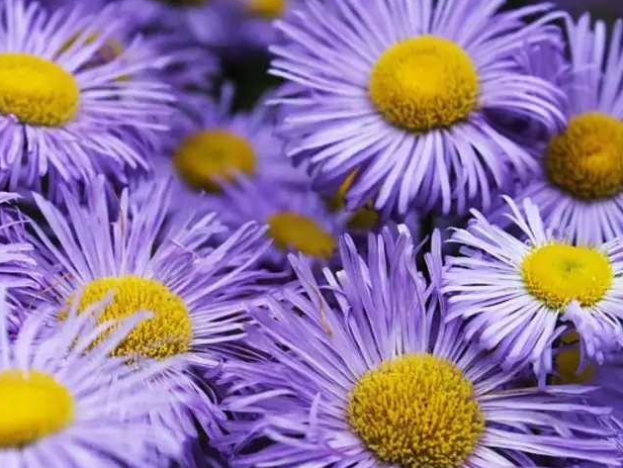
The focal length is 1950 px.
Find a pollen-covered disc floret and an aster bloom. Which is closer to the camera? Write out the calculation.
Pollen-covered disc floret: pixel (416, 414), depth ≈ 23.1 cm
Aster bloom: pixel (24, 89), depth ≈ 27.1 cm
Comparison: 23.1 < 27.1
Closer: pollen-covered disc floret
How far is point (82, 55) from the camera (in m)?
0.29
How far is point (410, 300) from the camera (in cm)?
24.0
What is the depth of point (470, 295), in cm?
23.4
